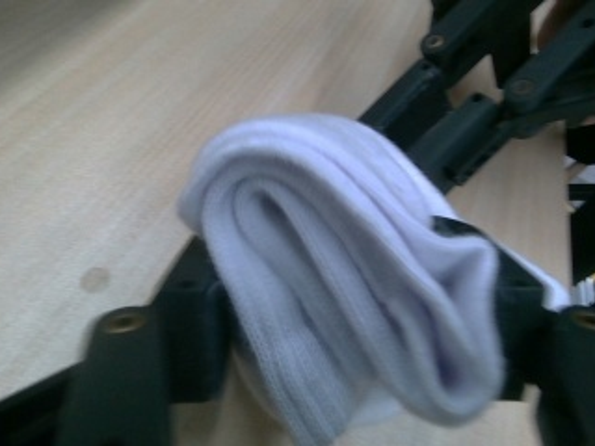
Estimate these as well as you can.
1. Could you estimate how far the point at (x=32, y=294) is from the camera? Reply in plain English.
Roughly 9.0 centimeters from the viewpoint.
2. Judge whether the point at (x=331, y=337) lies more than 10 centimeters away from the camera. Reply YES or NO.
NO
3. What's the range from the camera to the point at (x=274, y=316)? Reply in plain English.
7.6 centimeters.
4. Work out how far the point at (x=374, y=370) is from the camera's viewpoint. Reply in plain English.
Its depth is about 7.4 centimeters.
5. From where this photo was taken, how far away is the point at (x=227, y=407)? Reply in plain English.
Roughly 8.9 centimeters.
